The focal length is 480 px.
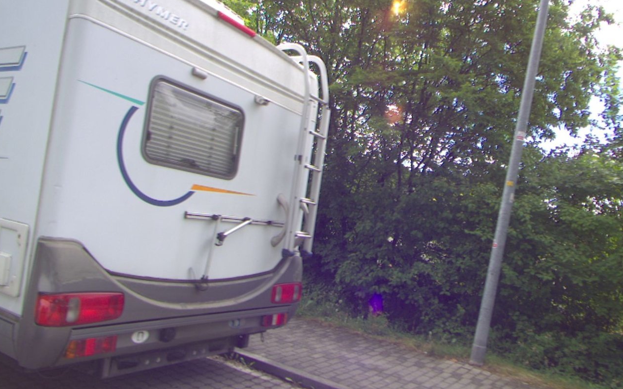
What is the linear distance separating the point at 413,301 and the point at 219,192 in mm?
4726

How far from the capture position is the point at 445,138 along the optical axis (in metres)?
6.89

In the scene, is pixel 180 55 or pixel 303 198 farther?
pixel 303 198

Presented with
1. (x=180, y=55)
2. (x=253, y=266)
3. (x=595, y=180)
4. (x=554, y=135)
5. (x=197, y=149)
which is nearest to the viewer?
(x=180, y=55)

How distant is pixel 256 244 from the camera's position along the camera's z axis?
13.0 feet

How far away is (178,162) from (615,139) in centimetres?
576

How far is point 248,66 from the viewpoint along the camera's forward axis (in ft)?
12.2

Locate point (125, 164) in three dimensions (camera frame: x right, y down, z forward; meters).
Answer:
(-1.08, -0.16, 3.01)

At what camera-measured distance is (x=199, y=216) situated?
3.44 metres

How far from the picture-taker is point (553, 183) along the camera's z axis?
6873 mm

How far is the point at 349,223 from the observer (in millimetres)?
8922

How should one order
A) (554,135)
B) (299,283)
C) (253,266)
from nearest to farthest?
(253,266)
(299,283)
(554,135)

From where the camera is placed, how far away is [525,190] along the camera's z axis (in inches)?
291

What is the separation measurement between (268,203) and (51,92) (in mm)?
1712

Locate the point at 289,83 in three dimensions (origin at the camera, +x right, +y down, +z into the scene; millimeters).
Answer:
(-175, -893, 4150)

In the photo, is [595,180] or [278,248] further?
[595,180]

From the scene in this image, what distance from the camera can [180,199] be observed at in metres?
3.34

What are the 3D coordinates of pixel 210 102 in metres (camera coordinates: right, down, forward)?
(-0.70, -0.61, 3.55)

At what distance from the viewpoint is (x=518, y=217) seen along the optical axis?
6.69 metres

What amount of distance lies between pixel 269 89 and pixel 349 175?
560cm

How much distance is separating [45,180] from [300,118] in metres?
2.09

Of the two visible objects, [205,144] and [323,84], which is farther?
[323,84]

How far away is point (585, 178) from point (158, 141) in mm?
5998
